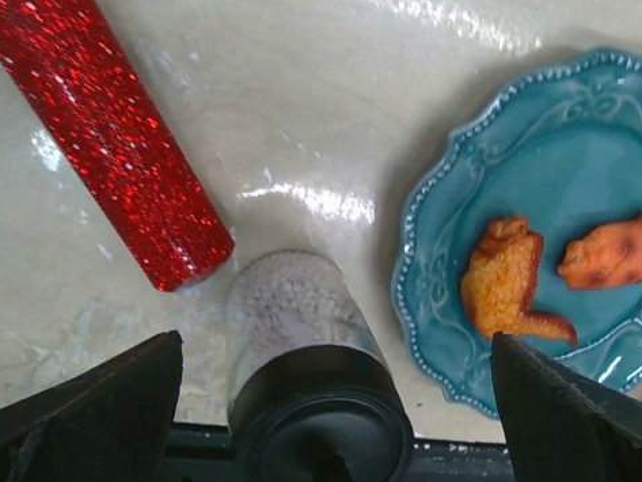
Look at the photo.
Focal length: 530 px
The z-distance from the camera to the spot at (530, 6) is 0.24 meters.
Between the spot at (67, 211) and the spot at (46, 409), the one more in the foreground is the spot at (46, 409).
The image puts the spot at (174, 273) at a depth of 0.22 meters.
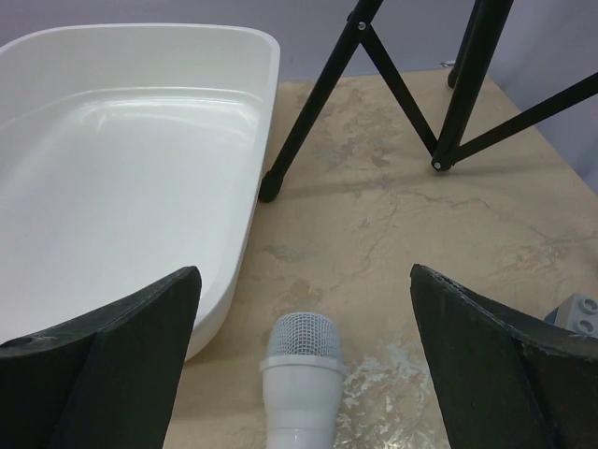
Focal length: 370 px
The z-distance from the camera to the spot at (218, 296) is 0.18 meters.
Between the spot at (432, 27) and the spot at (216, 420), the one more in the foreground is the spot at (216, 420).
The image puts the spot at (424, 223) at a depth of 0.31 meters.
